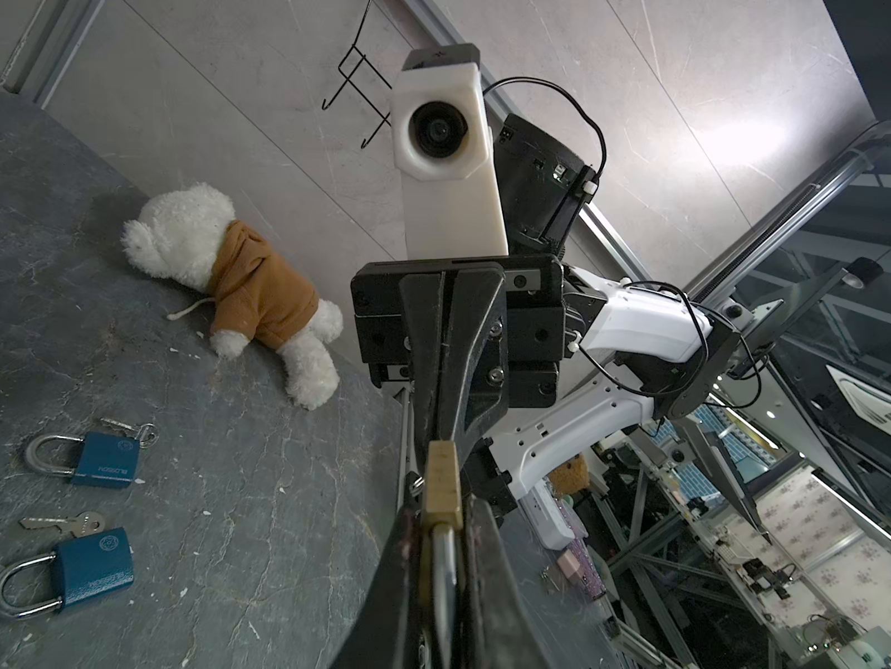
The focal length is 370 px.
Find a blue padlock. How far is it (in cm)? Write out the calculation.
Pixel: (91, 561)
Opposite edges: (49, 552), (69, 607)
Span in the image = √((69 - 49)² + (607 - 552)²) = 59 px
Real span ≈ 3.4 cm
Depth = focal length × real span / span in the image = 370 × 3.4 / 59 = 21.3 cm
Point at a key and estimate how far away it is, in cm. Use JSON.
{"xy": [87, 523], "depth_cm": 25.6}
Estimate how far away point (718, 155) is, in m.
0.66
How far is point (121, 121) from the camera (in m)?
0.59
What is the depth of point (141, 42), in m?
0.56
